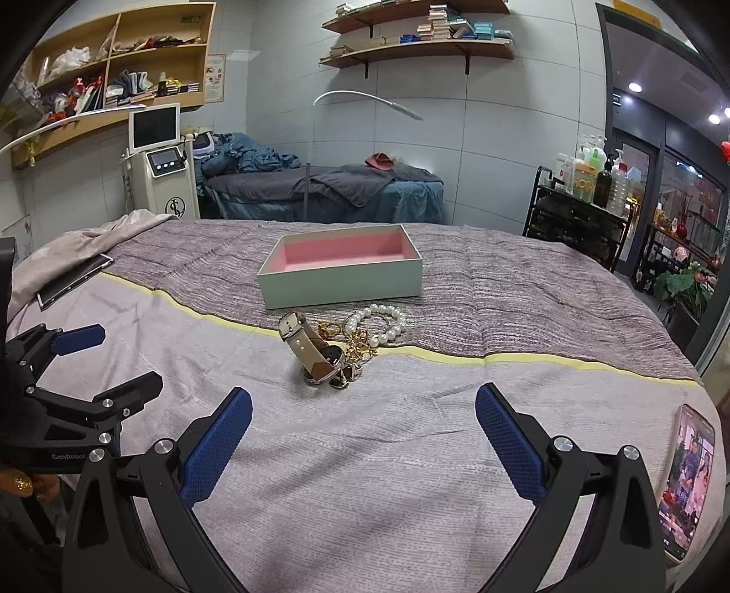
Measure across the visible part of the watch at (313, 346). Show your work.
True span ~ 6.0 cm
Opposite edges: (293, 312), (331, 378)
Span in the image = sqrt((331 - 293)**2 + (378 - 312)**2) = 76 px
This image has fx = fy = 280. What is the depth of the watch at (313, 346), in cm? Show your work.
Depth = focal length * true span / span in the image = 280 * 6.0 / 76 = 22.1 cm
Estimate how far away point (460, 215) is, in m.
1.42
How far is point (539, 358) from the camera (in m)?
0.22
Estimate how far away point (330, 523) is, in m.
0.12
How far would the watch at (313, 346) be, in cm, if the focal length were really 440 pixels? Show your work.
Depth = focal length * true span / span in the image = 440 * 6.0 / 76 = 34.7 cm
